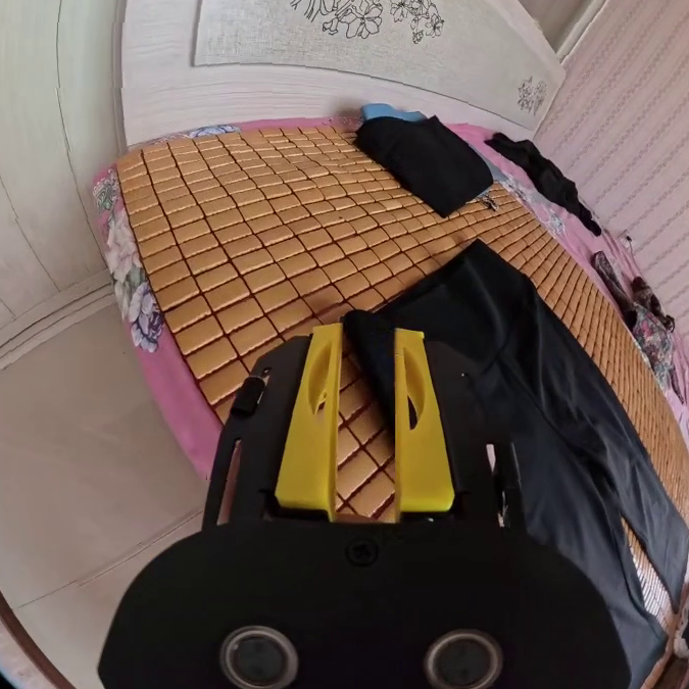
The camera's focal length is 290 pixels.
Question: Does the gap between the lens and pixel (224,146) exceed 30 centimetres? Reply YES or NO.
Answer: YES

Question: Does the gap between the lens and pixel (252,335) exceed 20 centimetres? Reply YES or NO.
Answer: YES

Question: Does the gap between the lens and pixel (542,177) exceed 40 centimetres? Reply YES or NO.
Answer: YES

